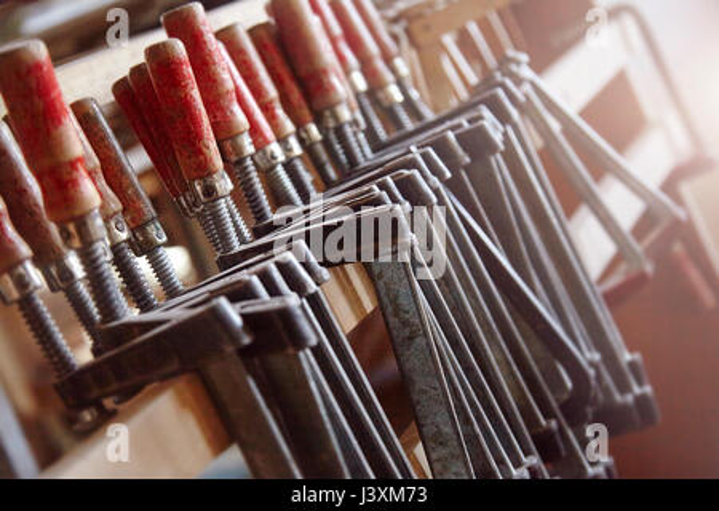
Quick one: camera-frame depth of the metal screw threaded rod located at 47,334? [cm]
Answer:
About 102.7 cm.
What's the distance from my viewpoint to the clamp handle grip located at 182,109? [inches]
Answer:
About 43.2 in.
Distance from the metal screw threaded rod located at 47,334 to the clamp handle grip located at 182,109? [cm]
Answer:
About 20.1 cm.
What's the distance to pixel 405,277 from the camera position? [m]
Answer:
About 1.053 m.
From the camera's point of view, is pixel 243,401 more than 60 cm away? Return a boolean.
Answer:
True
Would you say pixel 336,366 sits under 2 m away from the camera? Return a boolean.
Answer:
True
